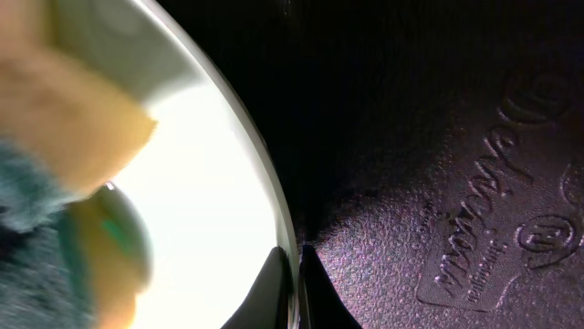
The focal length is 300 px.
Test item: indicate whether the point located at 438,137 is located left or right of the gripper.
Right
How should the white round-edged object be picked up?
Grip its rim gently and keep it level.
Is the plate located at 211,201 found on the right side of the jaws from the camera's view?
No
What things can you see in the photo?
A white round-edged object like a plate, blurry tan, teal and yellow items, a dark textured surface with raised lettering, and black gripper tips.
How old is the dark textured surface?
Can't tell from the photo.
